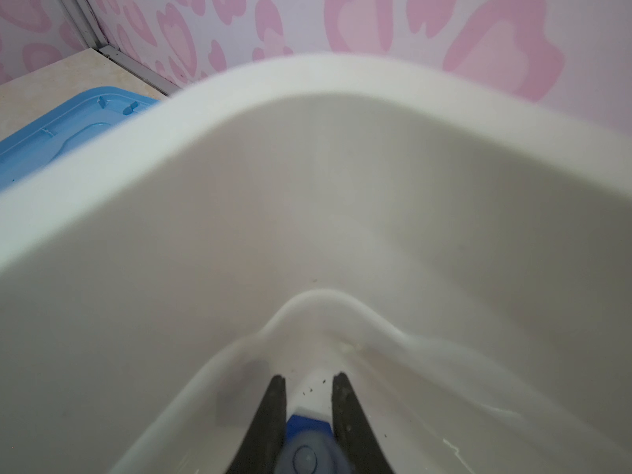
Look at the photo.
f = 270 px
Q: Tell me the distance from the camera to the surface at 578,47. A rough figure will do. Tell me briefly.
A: Estimated at 13 cm.
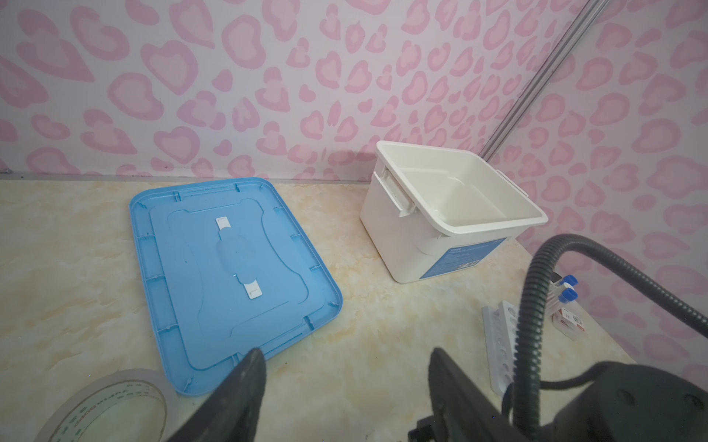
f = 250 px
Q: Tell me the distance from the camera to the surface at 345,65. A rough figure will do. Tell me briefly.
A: Estimated at 50 cm.
